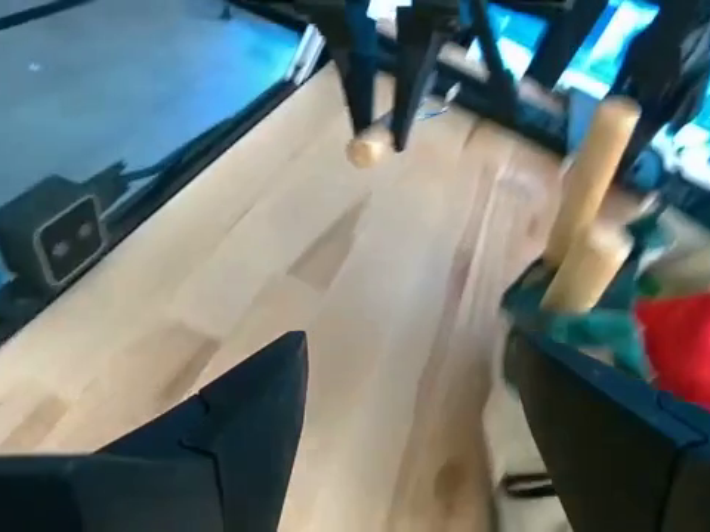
pixel x=573, y=432 camera distance:
80 mm.
direct distance pixel x=627, y=444–pixel x=604, y=407:
6 mm.
pixel x=129, y=82 z distance from camera:
1816 mm.
pixel x=76, y=163 camera distance:
1474 mm.
